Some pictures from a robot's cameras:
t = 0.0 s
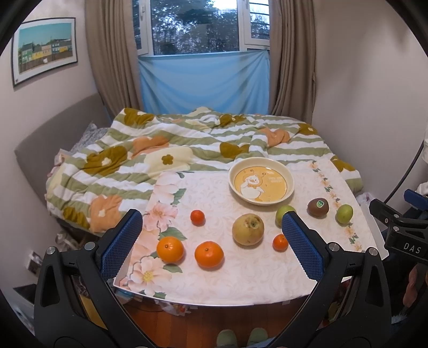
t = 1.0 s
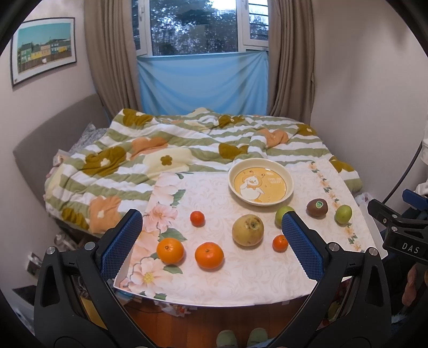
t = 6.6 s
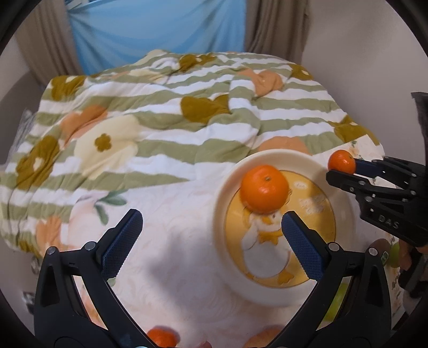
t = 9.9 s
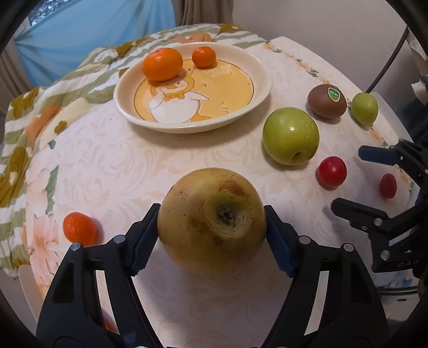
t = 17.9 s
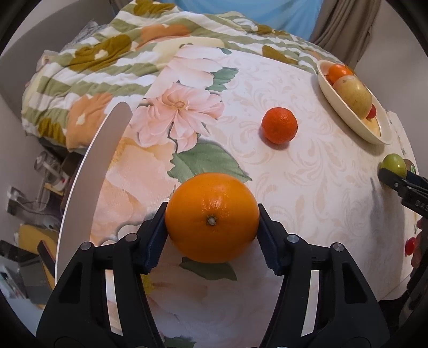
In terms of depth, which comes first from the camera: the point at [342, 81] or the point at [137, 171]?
The nearer one is the point at [137, 171].
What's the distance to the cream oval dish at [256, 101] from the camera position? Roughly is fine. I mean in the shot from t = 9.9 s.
It's roughly 15 centimetres from the lens.
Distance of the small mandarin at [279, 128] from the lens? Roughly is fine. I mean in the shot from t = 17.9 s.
Depth: 14 centimetres.
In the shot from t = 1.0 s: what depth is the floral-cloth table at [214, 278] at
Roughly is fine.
The floral-cloth table at [214, 278] sits about 28 centimetres away.
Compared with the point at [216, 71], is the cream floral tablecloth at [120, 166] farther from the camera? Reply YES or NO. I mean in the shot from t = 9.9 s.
NO
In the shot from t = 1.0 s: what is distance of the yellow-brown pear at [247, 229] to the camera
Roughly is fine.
The depth is 31 centimetres.
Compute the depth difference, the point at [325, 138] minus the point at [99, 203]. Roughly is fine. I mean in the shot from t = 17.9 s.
Just about 5 centimetres.
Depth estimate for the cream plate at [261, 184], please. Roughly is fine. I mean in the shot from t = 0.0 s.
That's 48 centimetres.
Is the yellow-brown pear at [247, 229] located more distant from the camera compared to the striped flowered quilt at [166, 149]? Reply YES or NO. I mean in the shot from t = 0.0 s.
NO
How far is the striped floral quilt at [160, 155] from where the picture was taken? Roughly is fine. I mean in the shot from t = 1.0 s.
The camera is 90 centimetres from the striped floral quilt at [160, 155].
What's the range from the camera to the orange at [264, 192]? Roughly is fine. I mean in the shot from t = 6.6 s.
Around 17 centimetres.
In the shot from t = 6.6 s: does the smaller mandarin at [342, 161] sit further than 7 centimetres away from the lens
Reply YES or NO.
YES
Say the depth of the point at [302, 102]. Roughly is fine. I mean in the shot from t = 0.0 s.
Depth: 140 centimetres.
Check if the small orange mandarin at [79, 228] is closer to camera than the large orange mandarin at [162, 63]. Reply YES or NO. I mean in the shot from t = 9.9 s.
YES
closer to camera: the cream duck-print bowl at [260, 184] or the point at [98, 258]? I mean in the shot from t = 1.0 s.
It's the point at [98, 258].
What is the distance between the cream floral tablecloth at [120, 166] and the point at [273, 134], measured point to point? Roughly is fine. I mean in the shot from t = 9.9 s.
I'd say 15 centimetres.
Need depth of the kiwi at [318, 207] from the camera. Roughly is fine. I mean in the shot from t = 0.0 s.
36 centimetres or so.
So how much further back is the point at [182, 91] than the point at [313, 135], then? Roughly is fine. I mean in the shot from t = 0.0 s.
About 48 centimetres.
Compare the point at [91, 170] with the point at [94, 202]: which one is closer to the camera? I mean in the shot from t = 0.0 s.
That would be the point at [94, 202].
